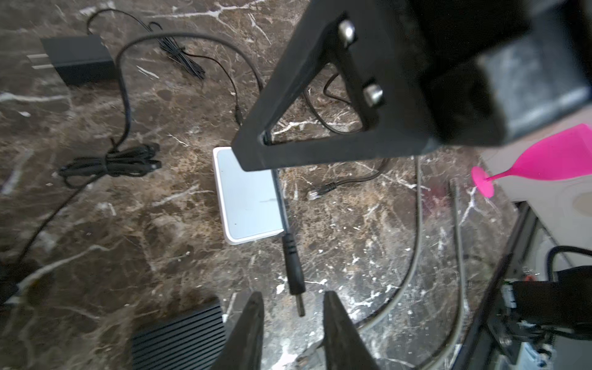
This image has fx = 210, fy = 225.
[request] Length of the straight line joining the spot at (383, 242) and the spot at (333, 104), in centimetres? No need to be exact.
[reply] ~24 cm
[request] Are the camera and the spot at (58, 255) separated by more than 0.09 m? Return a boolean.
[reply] True
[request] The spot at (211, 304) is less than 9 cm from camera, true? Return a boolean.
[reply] False
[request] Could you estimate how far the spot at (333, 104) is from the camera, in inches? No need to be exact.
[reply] ~15 in
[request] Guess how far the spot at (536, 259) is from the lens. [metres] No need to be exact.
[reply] ~0.46 m
